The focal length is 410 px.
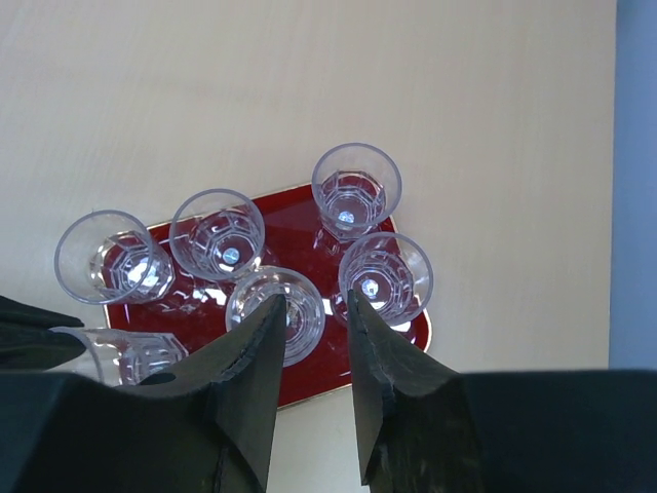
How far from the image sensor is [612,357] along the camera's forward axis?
341 mm

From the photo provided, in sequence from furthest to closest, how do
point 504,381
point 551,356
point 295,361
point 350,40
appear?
1. point 350,40
2. point 551,356
3. point 295,361
4. point 504,381

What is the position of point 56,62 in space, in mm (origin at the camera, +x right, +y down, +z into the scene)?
(-257, -176, 377)

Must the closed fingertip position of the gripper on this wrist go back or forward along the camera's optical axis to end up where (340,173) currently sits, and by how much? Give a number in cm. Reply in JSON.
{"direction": "forward", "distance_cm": 17.6}

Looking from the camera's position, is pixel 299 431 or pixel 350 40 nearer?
pixel 299 431

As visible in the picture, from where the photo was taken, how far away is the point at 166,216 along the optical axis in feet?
1.141

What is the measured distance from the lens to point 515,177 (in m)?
0.372

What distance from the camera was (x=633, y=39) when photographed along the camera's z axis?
0.424m

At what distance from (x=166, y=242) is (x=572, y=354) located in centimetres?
35.1

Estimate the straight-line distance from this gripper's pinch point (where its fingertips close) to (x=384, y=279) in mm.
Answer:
192

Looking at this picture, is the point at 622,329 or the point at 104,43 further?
the point at 104,43

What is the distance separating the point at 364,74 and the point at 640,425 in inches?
15.85

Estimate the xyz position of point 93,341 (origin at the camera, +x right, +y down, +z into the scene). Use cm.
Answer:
(-13.0, 5.1, 22.1)

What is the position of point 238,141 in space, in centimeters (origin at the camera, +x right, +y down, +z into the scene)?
(-8.3, -9.8, 36.7)

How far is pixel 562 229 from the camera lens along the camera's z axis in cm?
36.2

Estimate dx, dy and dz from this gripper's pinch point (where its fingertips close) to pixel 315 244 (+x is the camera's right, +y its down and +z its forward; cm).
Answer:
(-0.7, -2.3, 19.7)

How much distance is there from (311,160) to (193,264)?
0.465ft

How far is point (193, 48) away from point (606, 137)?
40.7 centimetres

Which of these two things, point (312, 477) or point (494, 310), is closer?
point (312, 477)

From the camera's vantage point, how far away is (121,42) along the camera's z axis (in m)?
0.386

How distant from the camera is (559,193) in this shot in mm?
371

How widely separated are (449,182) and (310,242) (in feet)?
0.453

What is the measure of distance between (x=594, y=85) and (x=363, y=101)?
0.234m

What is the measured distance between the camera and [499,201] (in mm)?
366

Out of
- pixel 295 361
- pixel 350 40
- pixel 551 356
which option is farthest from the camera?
pixel 350 40

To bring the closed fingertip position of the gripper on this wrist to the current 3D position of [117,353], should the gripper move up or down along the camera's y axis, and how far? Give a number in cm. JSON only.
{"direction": "down", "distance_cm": 3.9}

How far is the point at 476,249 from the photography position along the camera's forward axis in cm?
35.4
